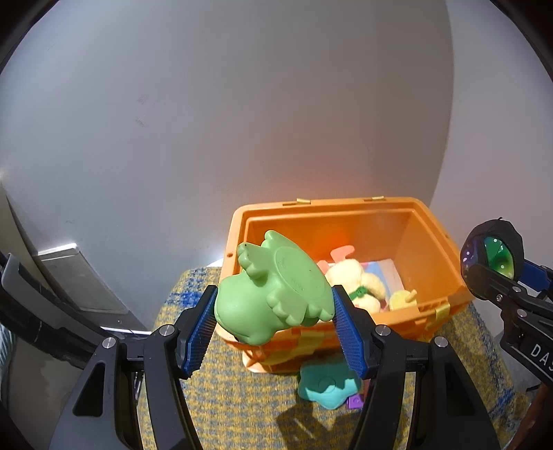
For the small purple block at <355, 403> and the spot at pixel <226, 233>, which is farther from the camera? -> Probably the spot at pixel <226, 233>.
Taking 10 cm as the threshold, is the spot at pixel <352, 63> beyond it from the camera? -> yes
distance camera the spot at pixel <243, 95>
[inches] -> Estimated at 10.0 in.
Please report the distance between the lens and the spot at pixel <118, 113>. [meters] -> 0.230 m.
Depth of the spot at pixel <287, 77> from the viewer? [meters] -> Somewhere near 0.240 m.
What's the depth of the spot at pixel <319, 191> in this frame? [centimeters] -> It's about 37.1 cm away.
